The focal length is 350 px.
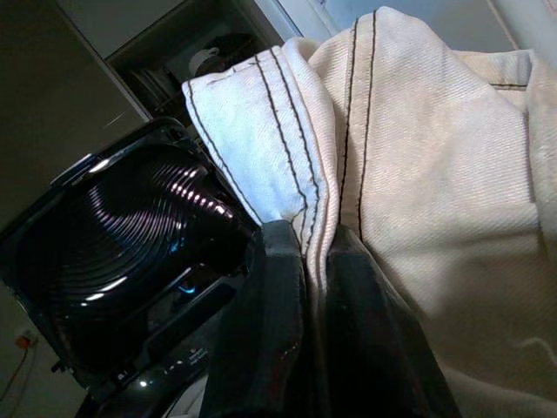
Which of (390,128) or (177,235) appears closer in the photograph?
(390,128)

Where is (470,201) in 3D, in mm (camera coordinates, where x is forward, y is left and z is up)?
(88, -48, 1)

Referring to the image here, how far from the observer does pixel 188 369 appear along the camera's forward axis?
2.035 feet

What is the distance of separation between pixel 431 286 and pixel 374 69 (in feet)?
0.210

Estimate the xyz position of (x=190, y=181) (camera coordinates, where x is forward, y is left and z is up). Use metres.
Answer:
(0.747, 0.187, 0.050)

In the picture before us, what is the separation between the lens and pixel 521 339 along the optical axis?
81mm

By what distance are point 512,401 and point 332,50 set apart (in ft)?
0.334

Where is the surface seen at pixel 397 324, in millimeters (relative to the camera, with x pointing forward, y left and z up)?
(61, -21, -21)

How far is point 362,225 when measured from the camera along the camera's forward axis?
9.5 centimetres

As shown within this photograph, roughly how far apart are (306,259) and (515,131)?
0.213 ft

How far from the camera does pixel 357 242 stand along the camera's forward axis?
77mm

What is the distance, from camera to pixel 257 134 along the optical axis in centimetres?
9.9

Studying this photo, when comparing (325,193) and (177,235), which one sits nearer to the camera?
(325,193)

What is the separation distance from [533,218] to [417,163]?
0.101 feet

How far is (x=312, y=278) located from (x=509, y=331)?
0.050 m

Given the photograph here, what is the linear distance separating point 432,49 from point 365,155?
0.038 metres

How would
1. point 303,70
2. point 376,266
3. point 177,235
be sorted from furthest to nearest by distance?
point 177,235, point 303,70, point 376,266

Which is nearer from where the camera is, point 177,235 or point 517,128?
point 517,128

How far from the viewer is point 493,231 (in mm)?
85

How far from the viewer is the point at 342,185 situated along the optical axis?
0.100 meters

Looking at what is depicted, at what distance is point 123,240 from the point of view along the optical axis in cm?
76.3

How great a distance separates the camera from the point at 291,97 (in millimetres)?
96

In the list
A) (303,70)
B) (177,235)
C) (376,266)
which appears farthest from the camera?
(177,235)
